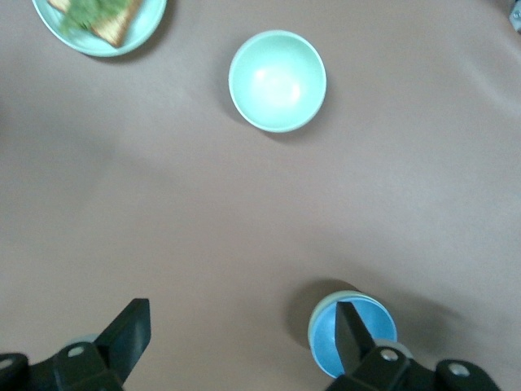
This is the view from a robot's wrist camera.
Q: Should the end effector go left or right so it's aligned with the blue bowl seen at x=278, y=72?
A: right
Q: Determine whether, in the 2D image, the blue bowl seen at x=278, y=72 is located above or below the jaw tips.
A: above
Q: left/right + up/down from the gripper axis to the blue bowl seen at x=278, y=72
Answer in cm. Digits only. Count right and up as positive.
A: 3.2, 22.5
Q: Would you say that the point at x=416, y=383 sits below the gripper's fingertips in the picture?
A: yes
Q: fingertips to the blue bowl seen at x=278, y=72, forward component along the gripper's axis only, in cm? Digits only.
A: 33.4
